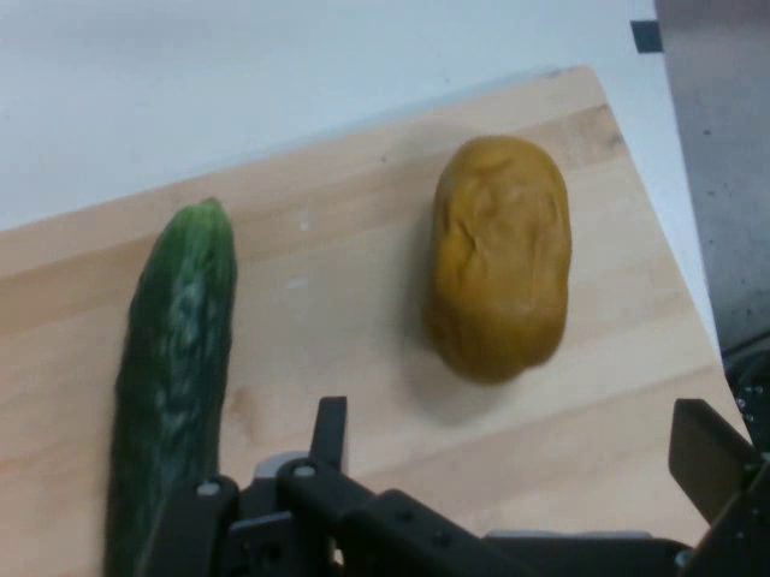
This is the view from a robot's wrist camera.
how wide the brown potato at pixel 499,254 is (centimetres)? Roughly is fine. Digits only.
5
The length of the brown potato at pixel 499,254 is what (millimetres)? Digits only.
96
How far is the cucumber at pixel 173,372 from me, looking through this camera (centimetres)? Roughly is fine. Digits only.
25
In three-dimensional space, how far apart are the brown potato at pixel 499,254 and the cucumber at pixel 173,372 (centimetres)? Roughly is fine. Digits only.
12
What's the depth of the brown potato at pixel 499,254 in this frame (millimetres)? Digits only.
258
